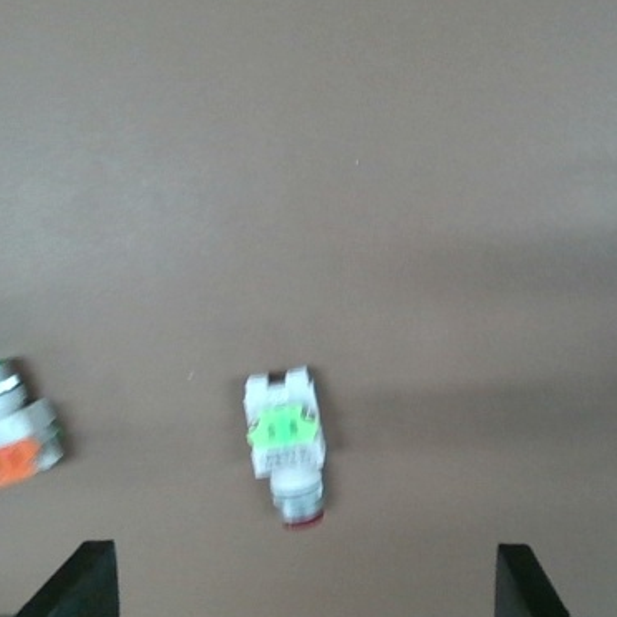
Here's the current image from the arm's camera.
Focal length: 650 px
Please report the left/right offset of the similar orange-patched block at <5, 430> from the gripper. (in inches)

Left: 6.6 inches.

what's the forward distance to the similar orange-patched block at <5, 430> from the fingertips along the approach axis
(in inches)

6.6 inches.

